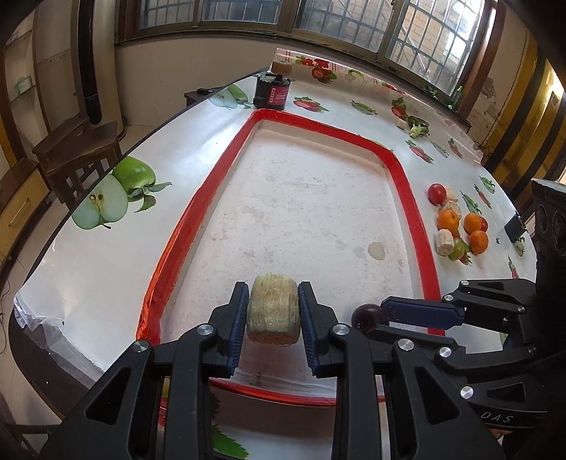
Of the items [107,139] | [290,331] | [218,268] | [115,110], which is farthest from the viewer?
[115,110]

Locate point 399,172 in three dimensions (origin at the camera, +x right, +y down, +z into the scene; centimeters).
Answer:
(17.1, -8.0, 24.8)

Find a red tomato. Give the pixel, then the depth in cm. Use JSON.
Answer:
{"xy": [437, 194], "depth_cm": 25.5}

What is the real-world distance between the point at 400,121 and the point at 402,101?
0.542 feet

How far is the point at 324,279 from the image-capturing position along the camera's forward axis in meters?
0.162

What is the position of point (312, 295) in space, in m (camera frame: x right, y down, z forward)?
(0.020, 0.032, 0.104)

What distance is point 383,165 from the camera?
0.284 meters

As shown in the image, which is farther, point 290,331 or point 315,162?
point 315,162

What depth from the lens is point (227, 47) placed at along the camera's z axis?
1.017m

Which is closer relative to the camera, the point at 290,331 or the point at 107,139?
the point at 290,331

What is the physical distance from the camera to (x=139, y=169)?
7.14 inches

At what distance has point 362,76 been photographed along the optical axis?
44.4 centimetres

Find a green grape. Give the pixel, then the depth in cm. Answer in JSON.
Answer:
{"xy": [457, 248], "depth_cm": 19.6}

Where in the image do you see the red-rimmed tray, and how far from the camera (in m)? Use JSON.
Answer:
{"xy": [404, 184], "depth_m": 0.232}

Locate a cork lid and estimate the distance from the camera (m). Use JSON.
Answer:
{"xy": [282, 68], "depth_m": 0.280}

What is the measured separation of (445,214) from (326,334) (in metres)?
0.264

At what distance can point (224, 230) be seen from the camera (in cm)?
17.2

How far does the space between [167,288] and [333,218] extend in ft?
0.507

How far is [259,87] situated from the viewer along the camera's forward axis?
0.310 meters

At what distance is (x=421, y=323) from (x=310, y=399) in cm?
8.3

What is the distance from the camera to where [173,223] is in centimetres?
16.7

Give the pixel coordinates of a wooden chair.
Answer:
[77,148]
